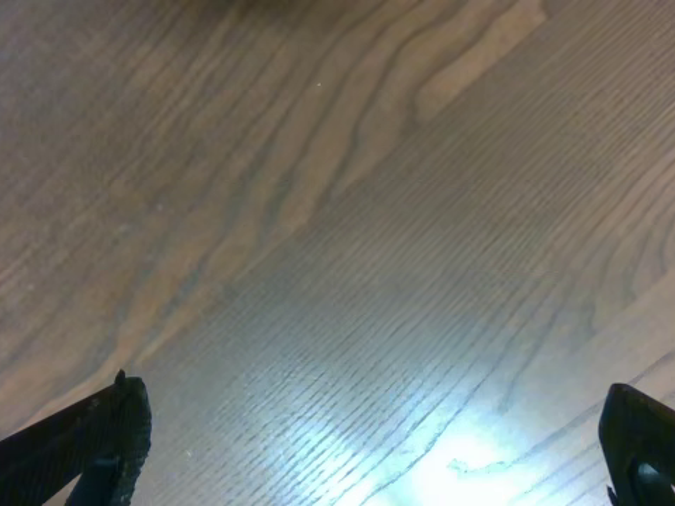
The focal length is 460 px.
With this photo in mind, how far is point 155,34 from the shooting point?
0.26m

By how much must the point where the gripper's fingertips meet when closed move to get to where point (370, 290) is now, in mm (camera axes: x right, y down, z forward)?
(13, -12, 185)

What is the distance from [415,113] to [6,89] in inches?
9.05

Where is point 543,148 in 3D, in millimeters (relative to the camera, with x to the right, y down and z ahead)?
(128, -65, 272)

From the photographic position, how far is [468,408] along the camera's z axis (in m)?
0.29

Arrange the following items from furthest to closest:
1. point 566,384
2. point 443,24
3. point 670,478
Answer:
1. point 566,384
2. point 443,24
3. point 670,478

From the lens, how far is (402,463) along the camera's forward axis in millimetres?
292

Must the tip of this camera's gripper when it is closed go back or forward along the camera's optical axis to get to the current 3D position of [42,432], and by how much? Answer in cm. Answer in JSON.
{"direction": "back", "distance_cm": 2.1}

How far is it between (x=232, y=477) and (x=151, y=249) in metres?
0.15

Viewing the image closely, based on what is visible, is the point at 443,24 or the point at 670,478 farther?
the point at 443,24

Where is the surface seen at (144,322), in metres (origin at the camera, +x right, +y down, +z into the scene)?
(-0.114, 0.042, 0.281)

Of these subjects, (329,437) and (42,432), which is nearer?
(42,432)

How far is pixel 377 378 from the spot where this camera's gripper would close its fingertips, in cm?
19.7

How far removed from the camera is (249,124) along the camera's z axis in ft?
0.88

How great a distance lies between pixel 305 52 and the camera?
0.27 m

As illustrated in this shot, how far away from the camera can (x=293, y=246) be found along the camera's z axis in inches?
10.91

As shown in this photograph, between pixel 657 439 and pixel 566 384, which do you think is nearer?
pixel 657 439

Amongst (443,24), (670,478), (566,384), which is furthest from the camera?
(566,384)

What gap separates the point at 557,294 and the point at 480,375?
0.07 m

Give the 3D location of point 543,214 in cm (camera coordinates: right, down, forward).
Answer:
(12.9, -2.4, 27.6)

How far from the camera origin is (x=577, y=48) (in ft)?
0.87

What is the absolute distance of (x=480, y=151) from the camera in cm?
27.2

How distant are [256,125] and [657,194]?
0.26 metres

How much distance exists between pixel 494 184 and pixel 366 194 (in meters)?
0.08

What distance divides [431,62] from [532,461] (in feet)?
0.87

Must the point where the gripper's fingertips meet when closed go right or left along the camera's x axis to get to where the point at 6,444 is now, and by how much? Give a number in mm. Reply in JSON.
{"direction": "left", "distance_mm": 55}

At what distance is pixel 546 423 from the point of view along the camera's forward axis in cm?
29.1
